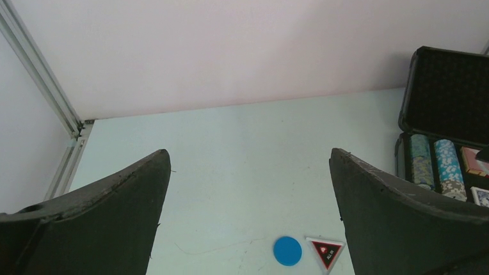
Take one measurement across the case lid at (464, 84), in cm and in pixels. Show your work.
Actual size ≈ 20.3 cm
Edges: (455, 141), (469, 53)
Size in pixels = √((469 - 455)² + (141 - 53)²) = 89 px
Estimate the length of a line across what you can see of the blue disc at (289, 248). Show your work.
Actual size ≈ 4.7 cm
Edges: (278, 260), (297, 241)
Size in pixels = √((297 - 278)² + (260 - 241)²) = 27 px
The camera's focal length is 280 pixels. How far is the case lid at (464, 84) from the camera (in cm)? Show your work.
Depth = focal length × actual size / size in pixels = 280 × 20.3 / 89 = 63.9 cm
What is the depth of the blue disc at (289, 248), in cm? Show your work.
Depth = focal length × actual size / size in pixels = 280 × 4.7 / 27 = 48.7 cm
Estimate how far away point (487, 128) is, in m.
0.603
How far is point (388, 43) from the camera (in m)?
0.729
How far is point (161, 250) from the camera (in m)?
0.490
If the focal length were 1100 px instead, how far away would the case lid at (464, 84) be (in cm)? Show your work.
Depth = focal length × actual size / size in pixels = 1100 × 20.3 / 89 = 250.9 cm
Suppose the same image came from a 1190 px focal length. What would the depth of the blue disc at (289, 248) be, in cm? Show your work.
Depth = focal length × actual size / size in pixels = 1190 × 4.7 / 27 = 207.1 cm
